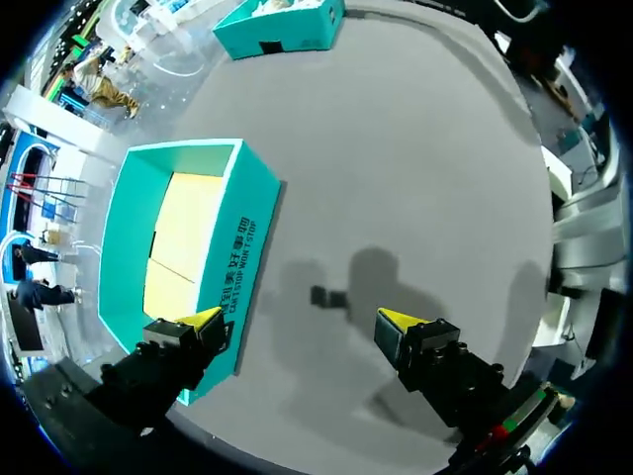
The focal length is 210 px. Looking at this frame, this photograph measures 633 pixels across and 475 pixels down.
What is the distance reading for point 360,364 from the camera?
11.03 inches

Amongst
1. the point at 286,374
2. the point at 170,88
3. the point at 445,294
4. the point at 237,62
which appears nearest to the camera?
the point at 445,294

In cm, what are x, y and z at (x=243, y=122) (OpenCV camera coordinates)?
(-13.7, -24.1, 38.5)

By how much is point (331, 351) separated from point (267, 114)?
0.458m

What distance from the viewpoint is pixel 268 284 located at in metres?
0.328

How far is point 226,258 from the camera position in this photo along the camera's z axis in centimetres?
23.7

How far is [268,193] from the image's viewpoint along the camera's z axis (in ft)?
1.018

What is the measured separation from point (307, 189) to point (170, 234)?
30.0cm

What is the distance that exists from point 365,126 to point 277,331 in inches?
15.12

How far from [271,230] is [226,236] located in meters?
0.116

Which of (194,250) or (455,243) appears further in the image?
(194,250)

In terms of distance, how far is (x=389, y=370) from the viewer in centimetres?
26.8

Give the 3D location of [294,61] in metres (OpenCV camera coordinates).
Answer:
(-0.035, -0.434, 0.389)

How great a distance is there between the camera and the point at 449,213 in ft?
0.926

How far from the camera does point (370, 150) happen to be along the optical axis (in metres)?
0.322

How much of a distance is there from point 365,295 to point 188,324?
0.855 feet

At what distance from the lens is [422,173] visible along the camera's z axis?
299mm

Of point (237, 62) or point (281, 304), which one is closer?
point (281, 304)

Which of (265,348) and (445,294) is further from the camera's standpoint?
(265,348)

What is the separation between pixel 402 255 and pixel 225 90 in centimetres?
55.8

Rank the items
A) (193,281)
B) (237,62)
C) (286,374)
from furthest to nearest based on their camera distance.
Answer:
(237,62) > (193,281) > (286,374)

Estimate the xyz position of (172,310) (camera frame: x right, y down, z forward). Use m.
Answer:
(-0.286, 0.158, 0.355)

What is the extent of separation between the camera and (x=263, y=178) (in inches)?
11.19
